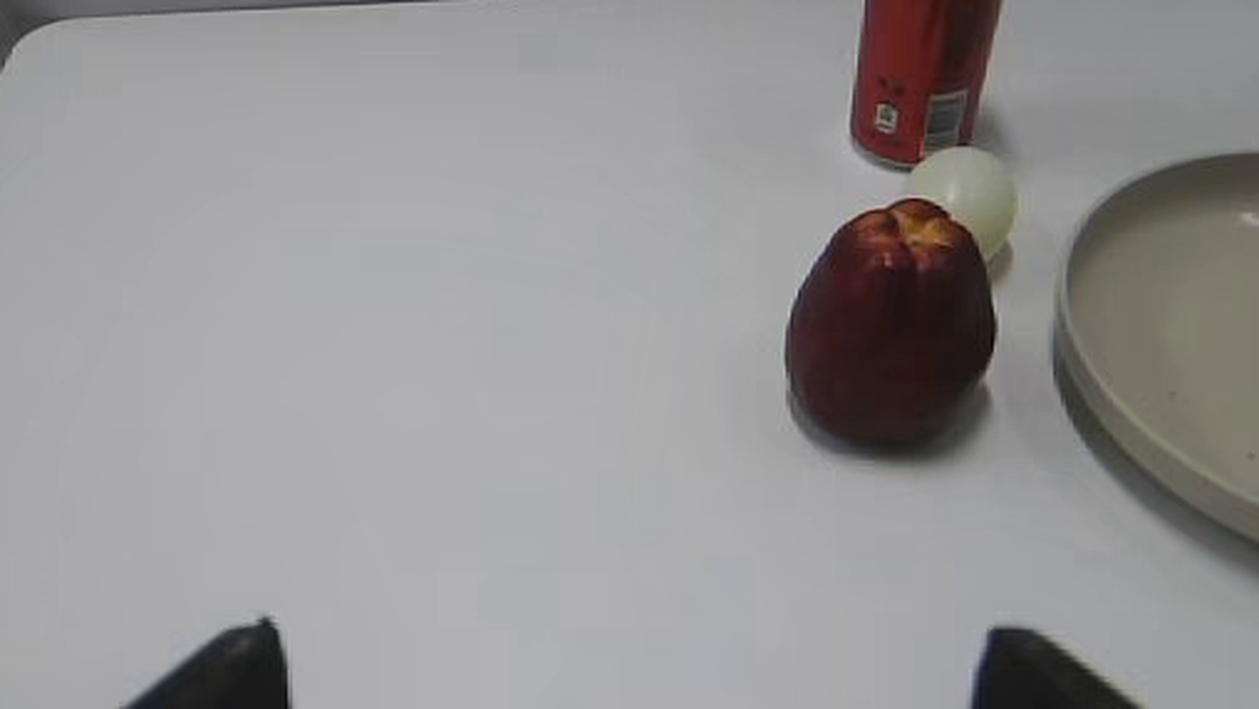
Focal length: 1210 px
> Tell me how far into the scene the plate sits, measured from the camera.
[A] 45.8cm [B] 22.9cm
A
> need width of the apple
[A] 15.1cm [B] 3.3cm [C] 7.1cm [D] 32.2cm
C
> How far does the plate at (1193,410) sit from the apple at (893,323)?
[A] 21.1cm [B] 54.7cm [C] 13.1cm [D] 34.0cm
C
